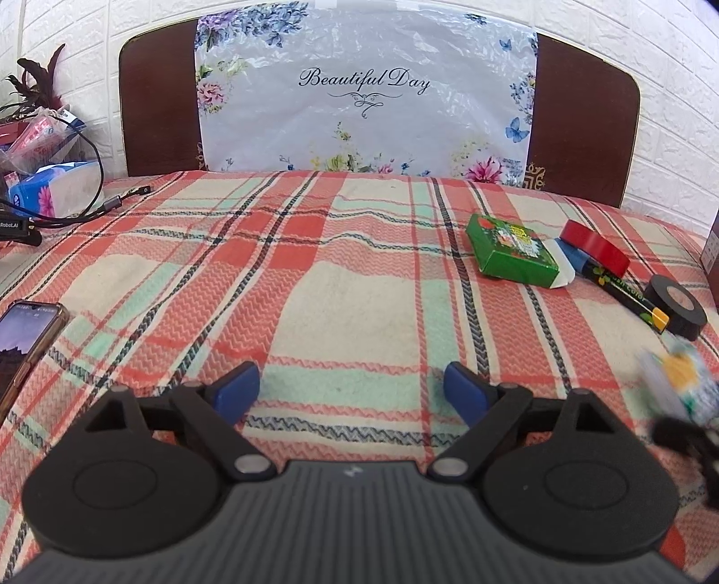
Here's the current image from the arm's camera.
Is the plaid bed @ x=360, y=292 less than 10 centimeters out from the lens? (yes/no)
no
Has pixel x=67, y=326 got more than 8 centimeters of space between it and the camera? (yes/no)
yes
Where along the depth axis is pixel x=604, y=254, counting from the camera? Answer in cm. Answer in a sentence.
The range from the camera to pixel x=604, y=254 is 21.0 centimeters.
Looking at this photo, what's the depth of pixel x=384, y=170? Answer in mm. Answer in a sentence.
The camera sees pixel x=384, y=170 at a depth of 445 millimeters.
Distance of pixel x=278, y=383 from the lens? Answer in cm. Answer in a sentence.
From the lens, pixel x=278, y=383 is about 14.9 centimeters away.
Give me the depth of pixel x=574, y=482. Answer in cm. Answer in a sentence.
The z-distance from the camera to pixel x=574, y=482 is 4.6 centimeters.
